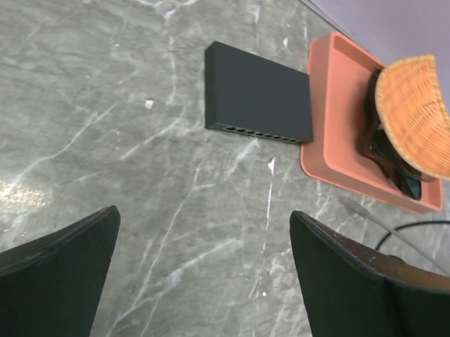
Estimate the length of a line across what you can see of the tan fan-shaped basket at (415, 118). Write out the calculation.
Real size ≈ 19.5 cm
Opposite edges: (397, 61), (437, 178)
Size in the image = sqrt((437 - 397)^2 + (178 - 61)^2) = 124 px
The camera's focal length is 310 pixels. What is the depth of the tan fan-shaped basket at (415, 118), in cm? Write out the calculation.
Depth = focal length * real size / size in the image = 310 * 19.5 / 124 = 48.8 cm
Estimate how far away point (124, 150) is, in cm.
30.3
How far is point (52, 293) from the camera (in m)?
0.091
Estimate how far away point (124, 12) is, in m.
0.324
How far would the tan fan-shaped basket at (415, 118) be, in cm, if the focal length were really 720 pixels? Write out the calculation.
Depth = focal length * real size / size in the image = 720 * 19.5 / 124 = 113.2 cm
